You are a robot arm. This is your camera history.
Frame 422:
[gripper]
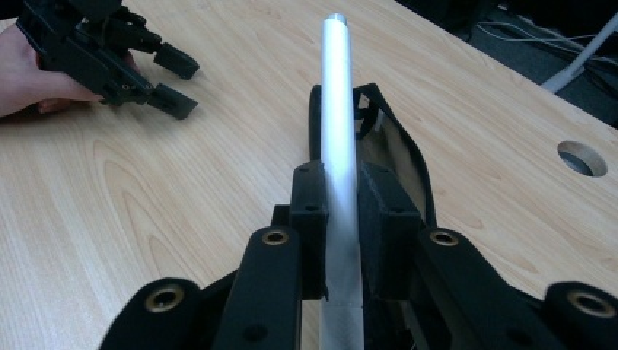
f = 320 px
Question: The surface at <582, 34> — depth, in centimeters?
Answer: 180.3 centimetres

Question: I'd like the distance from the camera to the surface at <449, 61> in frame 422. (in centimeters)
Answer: 42.0 centimetres

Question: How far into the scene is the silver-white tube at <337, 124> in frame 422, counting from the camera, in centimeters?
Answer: 12.0 centimetres

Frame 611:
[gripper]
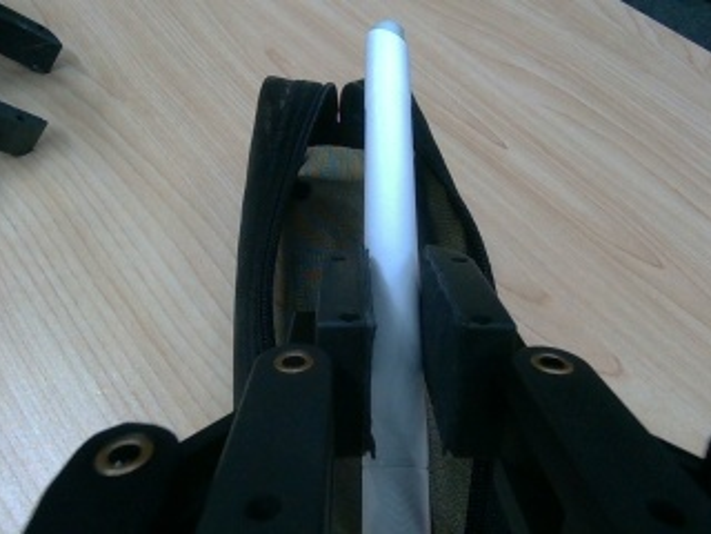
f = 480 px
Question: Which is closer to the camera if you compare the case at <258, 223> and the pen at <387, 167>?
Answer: the pen

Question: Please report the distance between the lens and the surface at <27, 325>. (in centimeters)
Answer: 18.9 centimetres

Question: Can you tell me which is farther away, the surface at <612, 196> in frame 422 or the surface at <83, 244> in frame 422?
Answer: the surface at <612, 196> in frame 422

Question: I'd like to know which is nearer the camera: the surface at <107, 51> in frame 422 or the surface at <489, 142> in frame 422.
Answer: the surface at <107, 51> in frame 422

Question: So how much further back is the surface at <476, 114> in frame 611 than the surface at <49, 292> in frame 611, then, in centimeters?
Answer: 8.2 centimetres

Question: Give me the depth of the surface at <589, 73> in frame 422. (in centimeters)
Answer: 163.7 centimetres

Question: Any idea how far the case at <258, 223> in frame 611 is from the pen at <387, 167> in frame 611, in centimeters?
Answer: 4.4 centimetres

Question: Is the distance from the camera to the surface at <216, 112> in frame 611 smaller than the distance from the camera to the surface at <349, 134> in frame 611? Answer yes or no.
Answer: no

